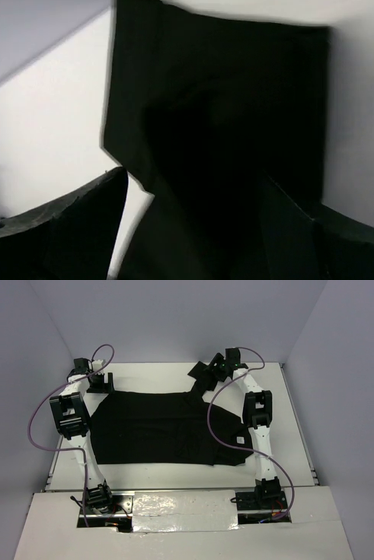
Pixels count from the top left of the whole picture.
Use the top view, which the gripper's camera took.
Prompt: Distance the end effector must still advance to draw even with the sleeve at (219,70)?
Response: Moving straight along its axis, the tool tip reaches the level of the sleeve at (219,70) after 35 millimeters.

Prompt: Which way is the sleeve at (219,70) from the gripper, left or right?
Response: The side of the gripper that the sleeve at (219,70) is on is the right.

